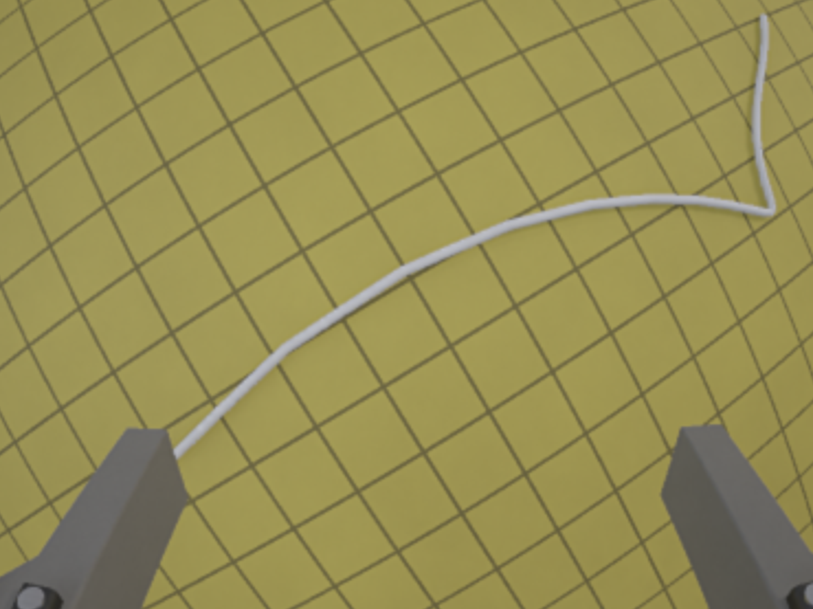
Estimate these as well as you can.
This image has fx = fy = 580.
Prompt: Forward distance along the tool axis, fingertips to the surface at (36, 322)?
Response: 8.7 centimetres

Prompt: Verify: TCP axis passes within 2 centimetres of the surface at (407, 135). Reply YES or NO.
Response: NO

Prompt: Would you say the surface at (36, 322) is left or right of the gripper?
Response: left

Prompt: How far forward until the jaws are level with the surface at (407, 135)?
Response: 13.2 centimetres

